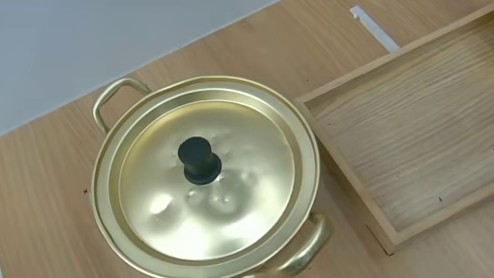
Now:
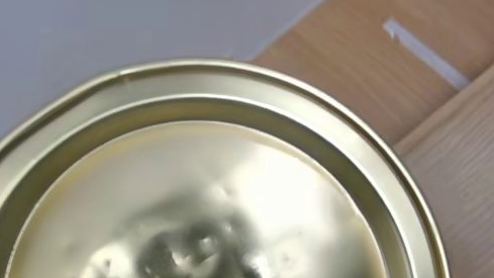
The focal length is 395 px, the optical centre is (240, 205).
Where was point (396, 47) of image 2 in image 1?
[356, 24]
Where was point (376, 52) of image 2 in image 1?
[339, 25]
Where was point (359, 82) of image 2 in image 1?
[320, 44]
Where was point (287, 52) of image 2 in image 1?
[271, 16]
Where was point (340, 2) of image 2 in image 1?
out of view
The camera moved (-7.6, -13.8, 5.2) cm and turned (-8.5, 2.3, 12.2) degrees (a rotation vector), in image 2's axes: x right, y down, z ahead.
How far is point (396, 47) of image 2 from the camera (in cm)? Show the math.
Match in image 1: (356, 24)
Lens distortion: small
Without the rotation = (356, 24) rotated by (8.5, -2.3, -12.2) degrees = (298, -71)
Disparity in y = -71 − 47 = -118 px
Pixels from centre = -71 − 205 = -276 px
Depth = (focal length × move down − pixels from centre × move ahead) / disparity = (395 × (-13.8) − (-276) × 5.2) / (-118) = (-5451 − (-1435.2)) / (-118) = -4015.8 / (-118) = 34.0 cm
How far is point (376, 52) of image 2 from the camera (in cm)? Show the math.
Match in image 1: (339, 25)
Lens distortion: small
Without the rotation = (339, 25) rotated by (8.5, -2.3, -12.2) degrees = (280, -67)
Disparity in y = -67 − 52 = -119 px
Pixels from centre = -67 − 205 = -272 px
Depth = (focal length × move down − pixels from centre × move ahead) / disparity = (395 × (-13.8) − (-272) × 5.2) / (-119) = (-5451 − (-1414.4)) / (-119) = -4036.6 / (-119) = 33.9 cm
